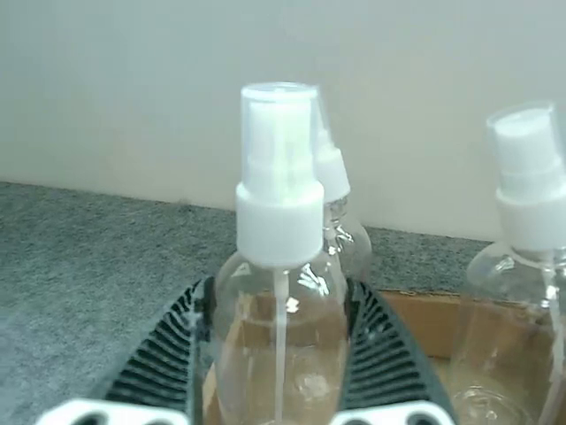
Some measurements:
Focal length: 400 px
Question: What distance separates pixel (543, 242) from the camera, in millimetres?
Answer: around 121 mm

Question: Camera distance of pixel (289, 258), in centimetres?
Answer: around 10.3 cm

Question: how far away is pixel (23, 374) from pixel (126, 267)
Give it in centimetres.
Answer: around 9.5 cm

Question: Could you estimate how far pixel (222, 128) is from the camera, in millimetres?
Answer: around 334 mm

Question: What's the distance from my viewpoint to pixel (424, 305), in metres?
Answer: around 0.200 m

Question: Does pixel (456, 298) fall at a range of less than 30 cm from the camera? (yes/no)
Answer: yes

